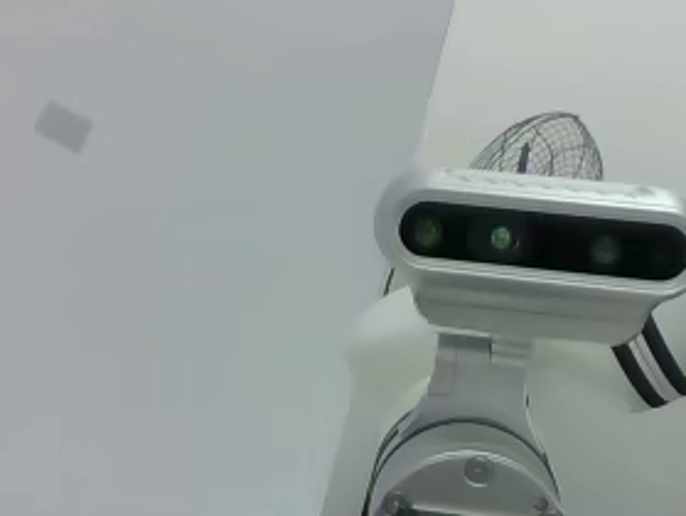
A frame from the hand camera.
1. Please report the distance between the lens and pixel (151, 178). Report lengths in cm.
88.5
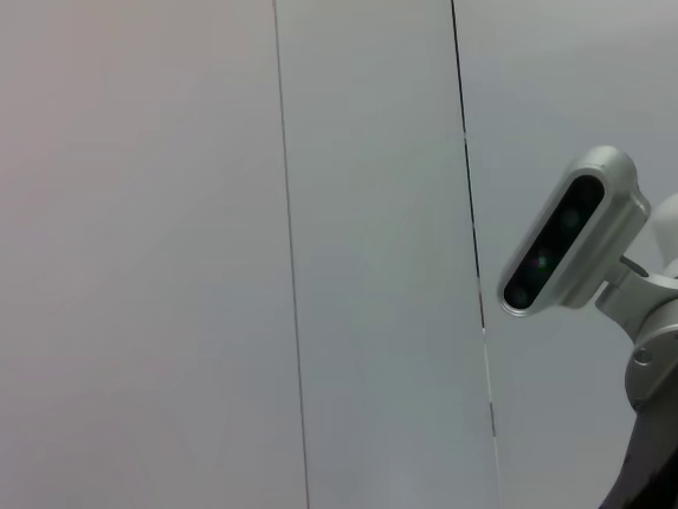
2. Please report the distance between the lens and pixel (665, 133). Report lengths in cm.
84.6
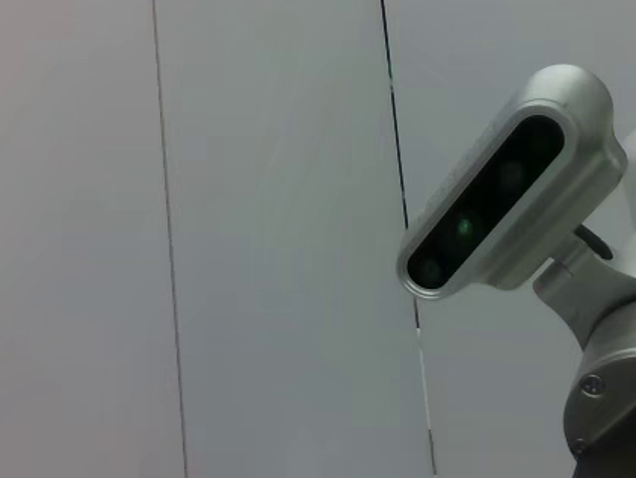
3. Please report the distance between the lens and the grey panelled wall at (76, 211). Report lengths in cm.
57.2
